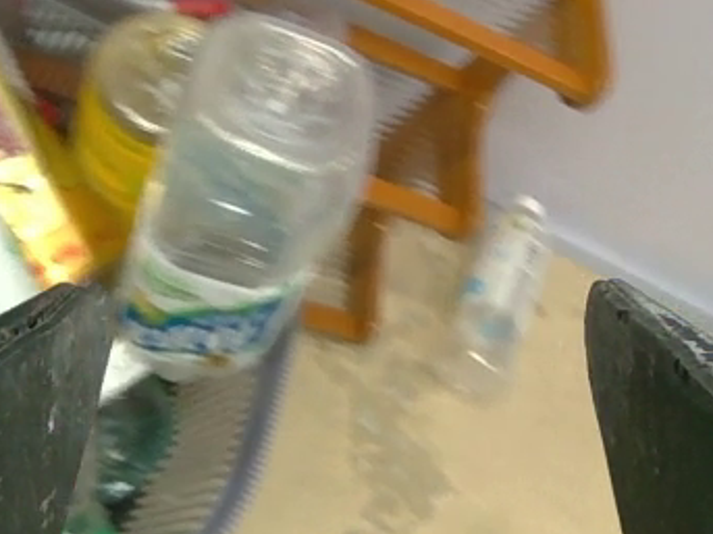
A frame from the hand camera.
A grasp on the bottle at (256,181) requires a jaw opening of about 2.4 in.
